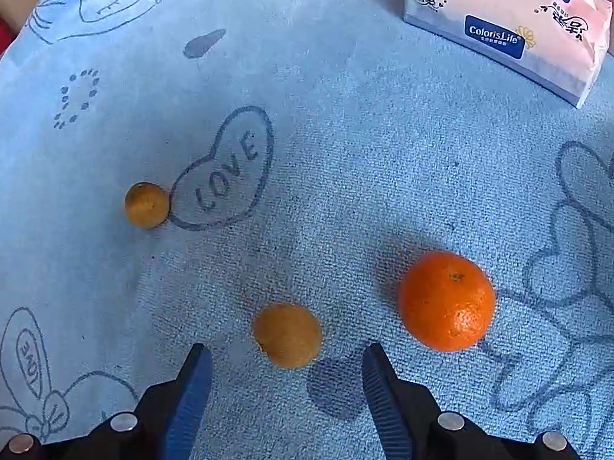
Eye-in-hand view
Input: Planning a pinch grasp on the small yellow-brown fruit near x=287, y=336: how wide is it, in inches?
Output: 1.0 inches
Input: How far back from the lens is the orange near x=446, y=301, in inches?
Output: 4.7 inches
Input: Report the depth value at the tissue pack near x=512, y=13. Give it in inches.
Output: 5.2 inches
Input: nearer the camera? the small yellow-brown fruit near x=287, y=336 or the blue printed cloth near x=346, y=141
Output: the small yellow-brown fruit
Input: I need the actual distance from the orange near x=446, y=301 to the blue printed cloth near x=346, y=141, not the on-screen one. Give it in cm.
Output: 10.1 centimetres
